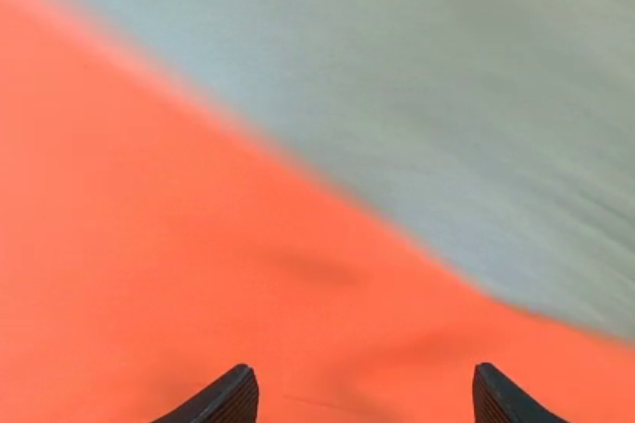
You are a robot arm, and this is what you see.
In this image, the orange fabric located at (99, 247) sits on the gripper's left.
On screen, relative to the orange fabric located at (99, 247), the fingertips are lower.
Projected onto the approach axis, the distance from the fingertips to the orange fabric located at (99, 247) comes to 8.5 centimeters.
